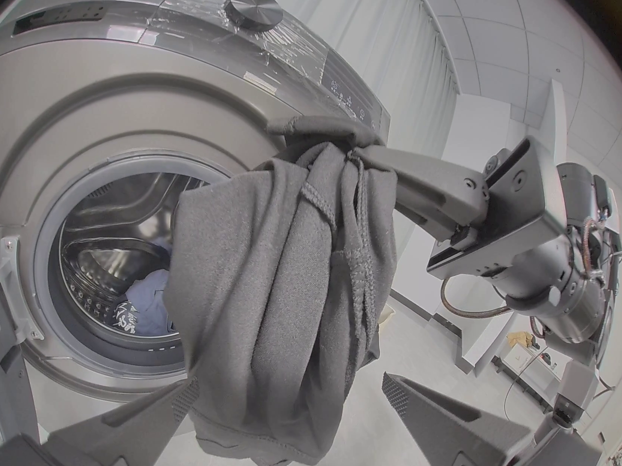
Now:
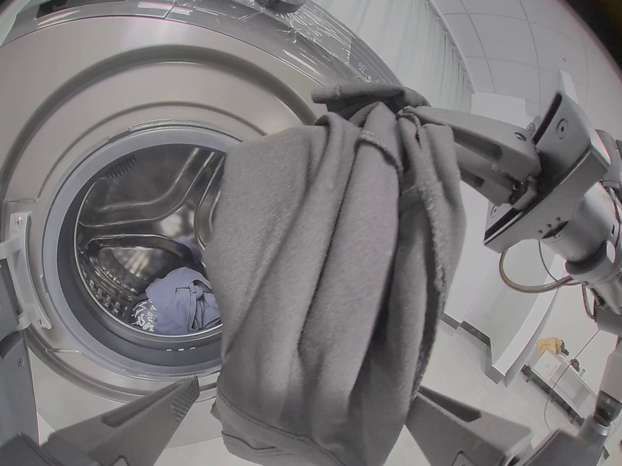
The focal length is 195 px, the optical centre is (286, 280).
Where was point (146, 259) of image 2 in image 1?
[124, 258]
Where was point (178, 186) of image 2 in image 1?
[155, 189]
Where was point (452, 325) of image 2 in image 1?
[425, 317]
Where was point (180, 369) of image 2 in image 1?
[162, 368]
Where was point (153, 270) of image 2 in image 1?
[132, 270]
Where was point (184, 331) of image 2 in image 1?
[164, 331]
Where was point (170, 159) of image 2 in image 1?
hidden
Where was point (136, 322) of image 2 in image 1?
[117, 324]
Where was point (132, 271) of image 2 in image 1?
[111, 271]
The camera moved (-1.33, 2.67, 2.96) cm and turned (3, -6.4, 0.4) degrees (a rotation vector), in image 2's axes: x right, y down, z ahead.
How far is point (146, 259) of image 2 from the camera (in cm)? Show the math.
Match in image 1: (124, 258)
Lens distortion: too large to triangulate
Estimated depth ≈ 42.2 cm
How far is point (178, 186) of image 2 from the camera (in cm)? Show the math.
Match in image 1: (155, 189)
Lens distortion: too large to triangulate
Estimated depth ≈ 37.2 cm
